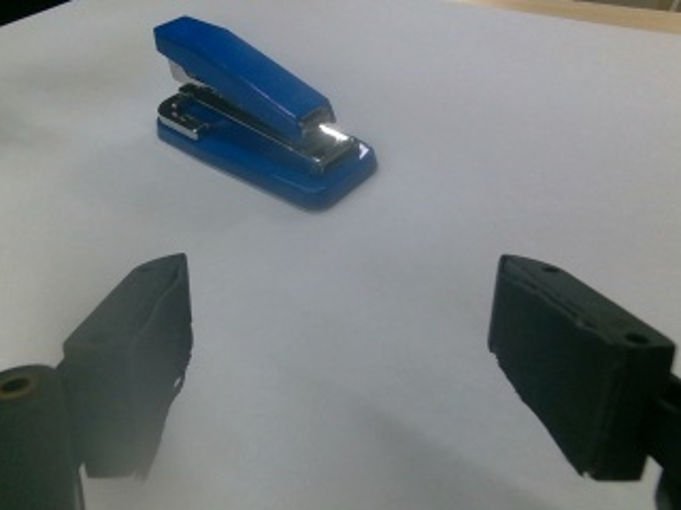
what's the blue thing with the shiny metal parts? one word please stapler
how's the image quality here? it's a bit soft and grainy, with fairly dim lighting.
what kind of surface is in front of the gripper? a plain white surface
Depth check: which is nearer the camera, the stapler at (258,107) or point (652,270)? Checking the stapler at (258,107) against point (652,270), the one with less depth is point (652,270).
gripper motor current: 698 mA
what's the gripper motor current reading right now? 698 mA
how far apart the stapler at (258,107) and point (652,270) The straight-line distance between the stapler at (258,107) and point (652,270) is 17.4 centimeters.
